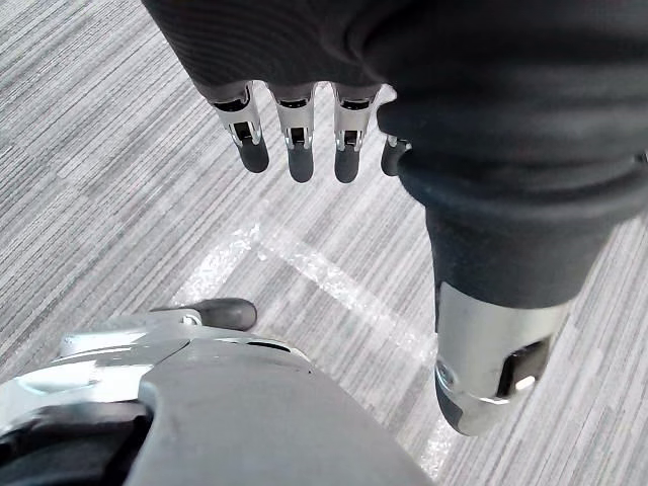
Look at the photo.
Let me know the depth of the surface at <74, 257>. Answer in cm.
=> 50.5 cm
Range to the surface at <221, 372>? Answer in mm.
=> 117 mm
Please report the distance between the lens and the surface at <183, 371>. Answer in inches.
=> 4.5 in
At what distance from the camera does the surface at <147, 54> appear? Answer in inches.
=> 22.4 in
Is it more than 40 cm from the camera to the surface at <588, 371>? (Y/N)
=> Y
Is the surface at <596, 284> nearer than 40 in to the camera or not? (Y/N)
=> Y
